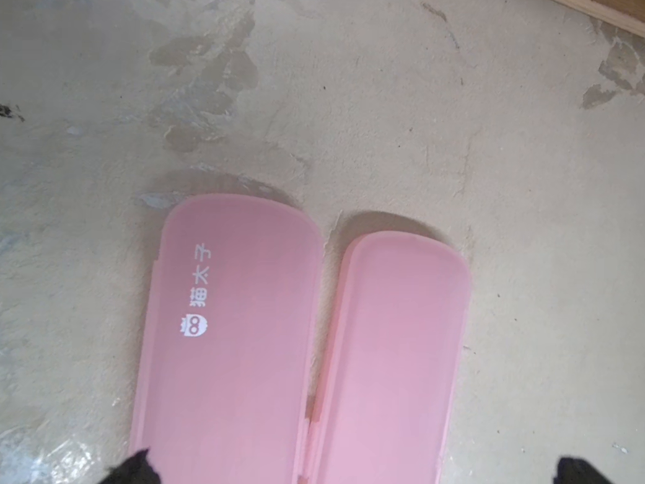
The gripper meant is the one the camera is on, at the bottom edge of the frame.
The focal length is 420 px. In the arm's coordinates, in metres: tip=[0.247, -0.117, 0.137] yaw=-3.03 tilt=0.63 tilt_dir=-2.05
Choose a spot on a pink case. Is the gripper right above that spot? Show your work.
Pink case: pixel (236, 272)
Going straight down, the gripper lands at: (277, 368)
Gap right in the image ~ -0.019 m
Gap up in the image ~ 0.041 m
Image right, in the arm's axes = (cos(yaw), sin(yaw)) = (cos(-3.03), sin(-3.03)) = (-0.994, -0.111)
Image up, in the arm's axes = (-sin(yaw), cos(yaw)) = (0.111, -0.994)
Move = gap right * image right + gap up * image up = -0.019 * (-0.994, -0.111) + 0.041 * (0.111, -0.994) = (0.023, -0.039) m
New position = tip + move = (0.247, -0.117) + (0.023, -0.039) = (0.270, -0.156) m
Distance to move = sqrt(0.023**2 + (-0.039)**2) = 0.045 m
Lined up (within 0.02 m)? 0.045 >= 0.02, so no
